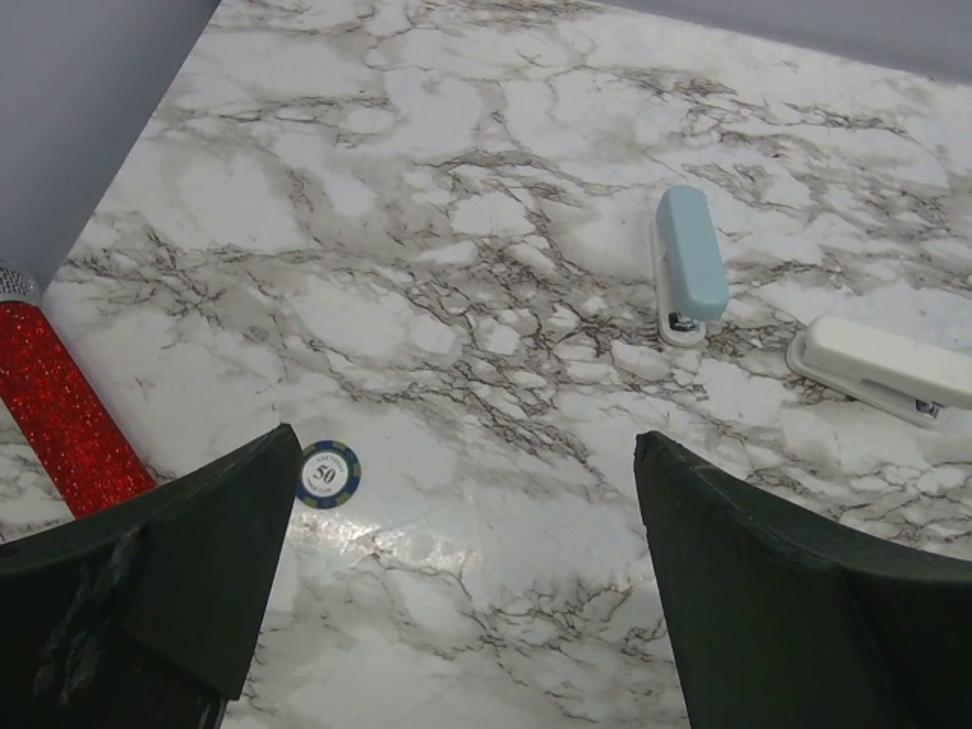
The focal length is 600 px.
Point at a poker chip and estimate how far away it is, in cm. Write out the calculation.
Position in the image: (331, 467)
Endpoints: (329, 441), (329, 508)
Apparent size = 508 - 441 = 67 px
True size ~ 3.9 cm
Depth = focal length * true size / apparent size = 600 * 3.9 / 67 = 34.9 cm
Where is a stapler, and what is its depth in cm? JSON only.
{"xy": [886, 371], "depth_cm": 35.0}
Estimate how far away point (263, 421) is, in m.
0.354
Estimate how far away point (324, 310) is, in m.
0.386
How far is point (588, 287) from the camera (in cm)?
40.6
